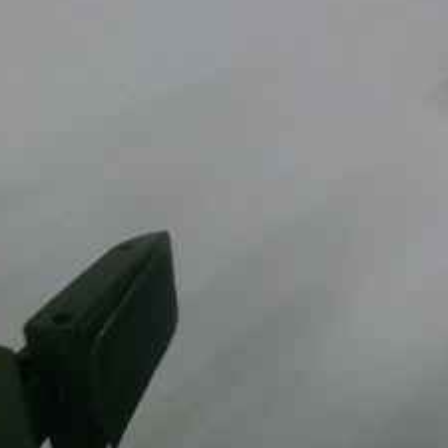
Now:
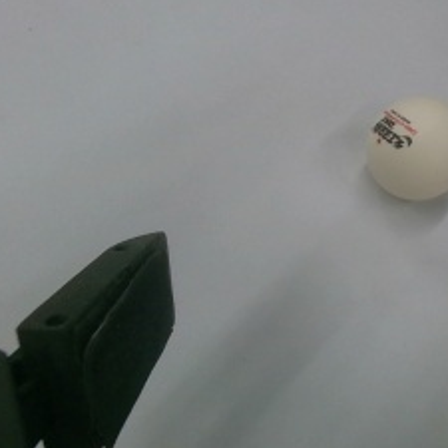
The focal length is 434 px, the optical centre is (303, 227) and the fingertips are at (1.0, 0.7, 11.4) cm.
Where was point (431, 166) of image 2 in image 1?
out of view
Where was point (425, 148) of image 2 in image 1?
out of view
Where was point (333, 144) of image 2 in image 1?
[445, 88]
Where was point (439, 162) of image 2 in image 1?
out of view
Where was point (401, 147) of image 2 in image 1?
out of view
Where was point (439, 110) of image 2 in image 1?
out of view
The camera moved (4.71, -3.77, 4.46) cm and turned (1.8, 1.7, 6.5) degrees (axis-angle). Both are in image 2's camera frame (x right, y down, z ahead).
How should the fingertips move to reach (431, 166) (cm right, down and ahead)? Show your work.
Match in image 1: out of view, so can't triangulate
Depth by eye ≈ 15.4 cm
Right of the camera = (x - centre x) · depth / focal length = (431 - 303) · 15.4 / 434 = 4.5 cm
Down from the camera = (y - centre y) · depth / focal length = (166 - 227) · 15.4 / 434 = -2.2 cm
Offset = (right, down, depth) - fingertips = (4.5, -2.2, 15.4) - (1.0, 0.7, 11.4) = (3.5, -2.9, 4.0) cm
If I closed now, would that point be between the fingertips? no
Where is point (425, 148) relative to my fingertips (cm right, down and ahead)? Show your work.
Match in image 1: out of view, so can't triangulate
Depth by eye ≈ 15.2 cm
Right of the camera = (x - centre x) · depth / focal length = (425 - 303) · 15.2 / 434 = 4.3 cm
Down from the camera = (y - centre y) · depth / focal length = (148 - 227) · 15.2 / 434 = -2.8 cm
Offset = (right, down, depth) - fingertips = (4.3, -2.8, 15.2) - (1.0, 0.7, 11.4) = (3.3, -3.5, 3.8) cm
If I closed now, would that point be between the fingertips? no
